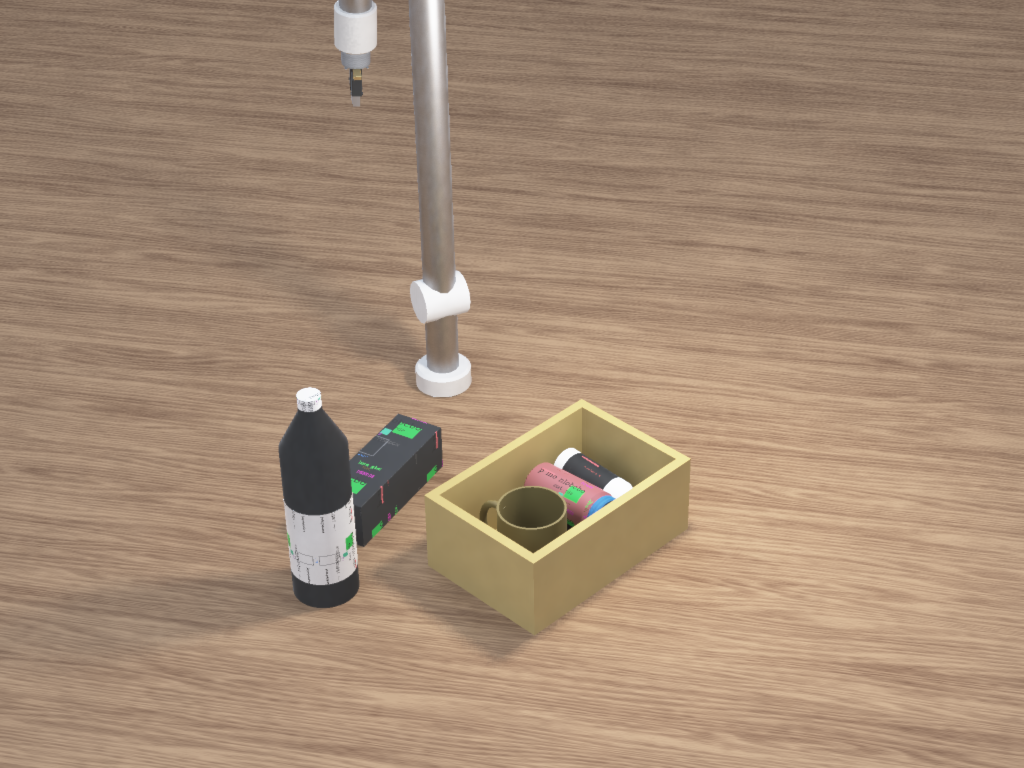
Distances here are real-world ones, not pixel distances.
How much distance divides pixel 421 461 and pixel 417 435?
0.124ft

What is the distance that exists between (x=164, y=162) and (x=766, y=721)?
5.657ft

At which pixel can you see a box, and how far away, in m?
(392, 472), 2.708 m

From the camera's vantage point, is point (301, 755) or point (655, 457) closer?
point (301, 755)

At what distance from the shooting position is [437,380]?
295.2 centimetres

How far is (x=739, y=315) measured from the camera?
10.317ft

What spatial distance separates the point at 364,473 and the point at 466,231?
0.780 meters

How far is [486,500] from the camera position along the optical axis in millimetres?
2666

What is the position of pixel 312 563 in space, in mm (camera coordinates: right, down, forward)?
(-257, 231, 2543)

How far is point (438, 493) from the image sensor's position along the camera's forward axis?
2.587 metres

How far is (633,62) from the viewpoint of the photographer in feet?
12.802

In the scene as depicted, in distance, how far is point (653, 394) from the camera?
297.0 centimetres

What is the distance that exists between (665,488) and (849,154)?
46.27 inches

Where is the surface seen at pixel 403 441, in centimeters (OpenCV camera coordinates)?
(-15.2, 8.0, 276.6)

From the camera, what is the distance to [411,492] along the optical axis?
2767mm

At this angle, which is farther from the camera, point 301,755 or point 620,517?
point 620,517

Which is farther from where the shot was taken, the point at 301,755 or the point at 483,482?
the point at 483,482

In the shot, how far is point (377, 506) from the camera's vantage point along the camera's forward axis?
8.819 ft
